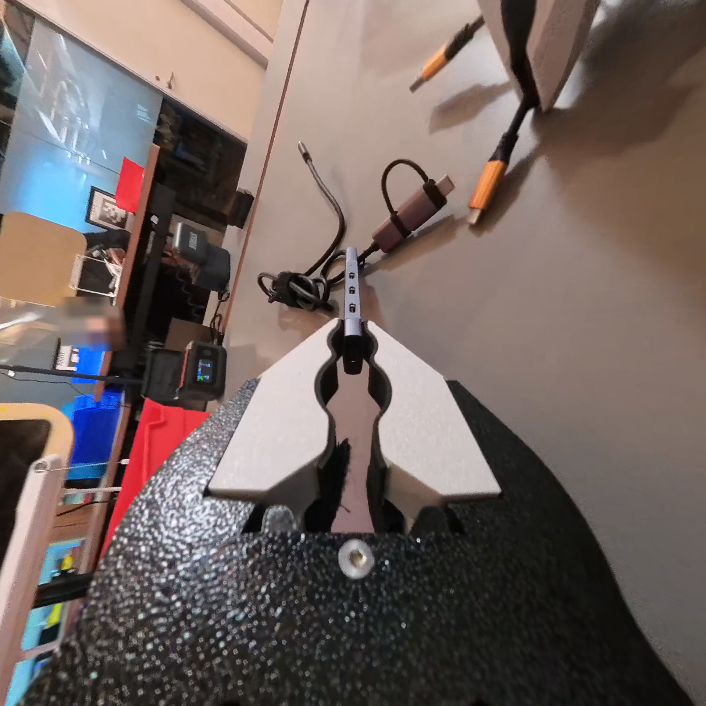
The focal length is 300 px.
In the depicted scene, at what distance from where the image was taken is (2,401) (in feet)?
9.068

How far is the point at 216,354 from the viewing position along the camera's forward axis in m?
0.426

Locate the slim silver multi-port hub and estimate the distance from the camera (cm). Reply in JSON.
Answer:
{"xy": [352, 290], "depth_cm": 15.7}

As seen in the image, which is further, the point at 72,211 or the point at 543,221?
the point at 72,211

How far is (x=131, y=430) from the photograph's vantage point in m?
1.520

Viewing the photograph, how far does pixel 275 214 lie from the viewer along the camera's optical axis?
15.30 inches

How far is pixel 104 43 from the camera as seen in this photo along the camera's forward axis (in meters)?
2.712

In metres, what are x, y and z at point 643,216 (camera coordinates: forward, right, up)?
(0.101, 0.099, 0.047)

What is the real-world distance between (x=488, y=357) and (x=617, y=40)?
0.438ft

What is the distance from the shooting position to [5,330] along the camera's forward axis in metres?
2.681

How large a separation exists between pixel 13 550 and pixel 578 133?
0.525 metres

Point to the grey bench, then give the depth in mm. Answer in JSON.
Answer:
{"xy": [573, 382], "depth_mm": 107}

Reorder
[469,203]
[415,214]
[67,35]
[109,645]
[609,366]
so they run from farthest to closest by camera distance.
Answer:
[67,35]
[415,214]
[469,203]
[609,366]
[109,645]

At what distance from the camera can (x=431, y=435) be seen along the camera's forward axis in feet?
0.252

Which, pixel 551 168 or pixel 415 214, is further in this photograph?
pixel 415 214

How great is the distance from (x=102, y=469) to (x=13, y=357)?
2073 millimetres

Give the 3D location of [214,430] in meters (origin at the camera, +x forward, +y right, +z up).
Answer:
(0.078, -0.036, -0.020)

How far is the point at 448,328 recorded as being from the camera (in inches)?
5.99

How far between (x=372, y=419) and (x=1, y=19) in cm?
450.6
